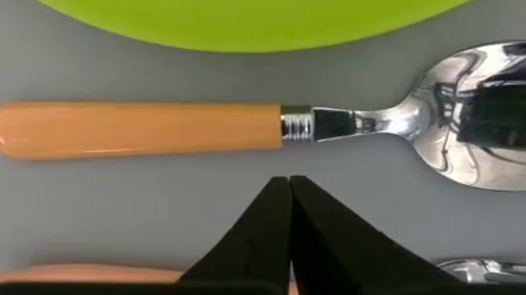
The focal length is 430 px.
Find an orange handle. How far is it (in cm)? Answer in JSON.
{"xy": [54, 130], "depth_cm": 13.6}
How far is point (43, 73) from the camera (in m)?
0.142
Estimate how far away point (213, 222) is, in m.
0.142
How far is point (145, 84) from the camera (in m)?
0.138
